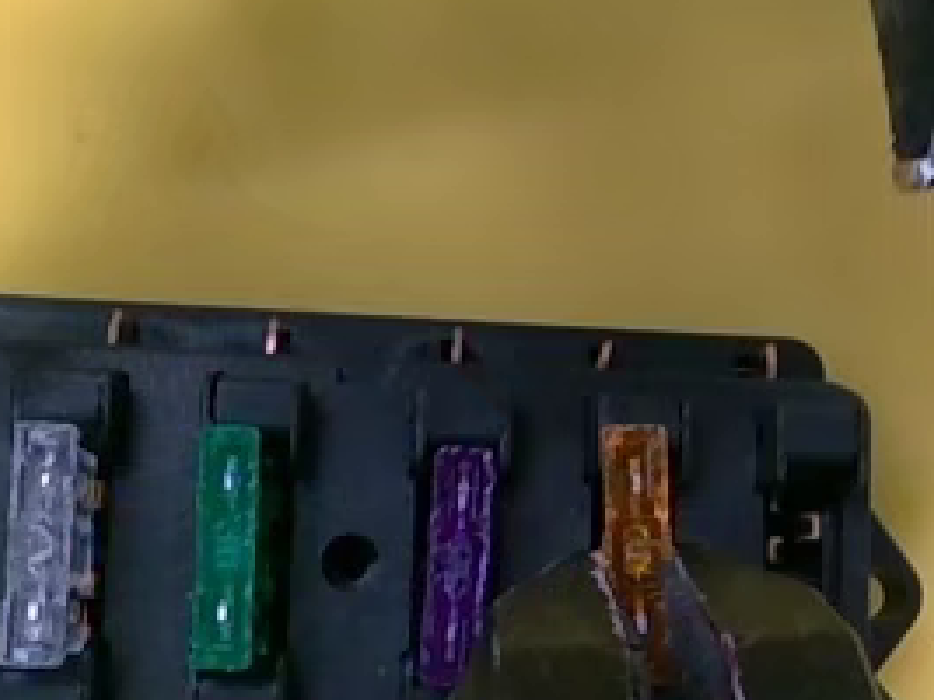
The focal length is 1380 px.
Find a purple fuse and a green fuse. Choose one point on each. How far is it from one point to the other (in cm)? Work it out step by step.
Purple fuse: pixel (463, 470), depth ≈ 12.1 cm
Green fuse: pixel (239, 477), depth ≈ 11.7 cm
Gap in the image plane ≈ 1.9 cm
Depth gap = 12.1 − 11.7 = 0.4 cm
Straight-line distance = √(gap in the image plane² + depth gap²) = √(1.9² + 0.4²) = 1.9 cm
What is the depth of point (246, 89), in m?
0.145
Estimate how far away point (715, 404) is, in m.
0.126
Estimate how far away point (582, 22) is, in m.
0.148
